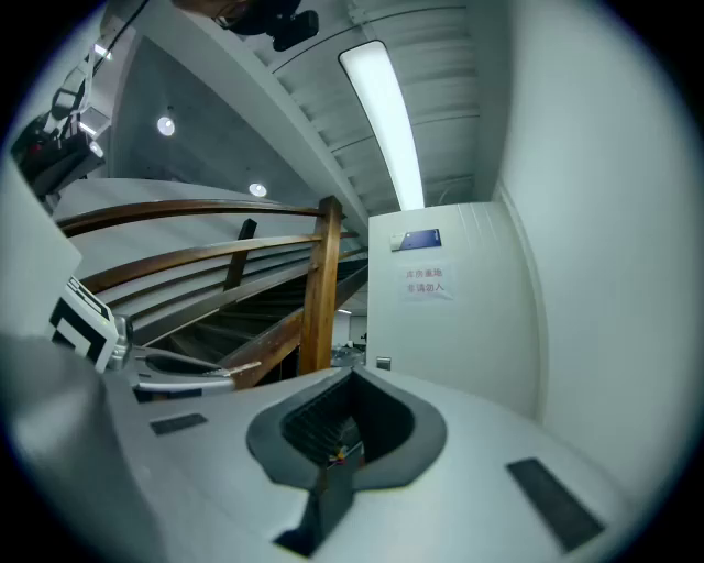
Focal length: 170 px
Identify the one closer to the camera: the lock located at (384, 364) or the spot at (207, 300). The spot at (207, 300).
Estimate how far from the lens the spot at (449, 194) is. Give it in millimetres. 1364 millimetres.
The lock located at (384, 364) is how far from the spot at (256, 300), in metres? 1.552 metres.
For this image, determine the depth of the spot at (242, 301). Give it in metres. 1.722 metres.
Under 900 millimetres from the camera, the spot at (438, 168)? No.
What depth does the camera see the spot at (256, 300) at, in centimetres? 168.6 centimetres.
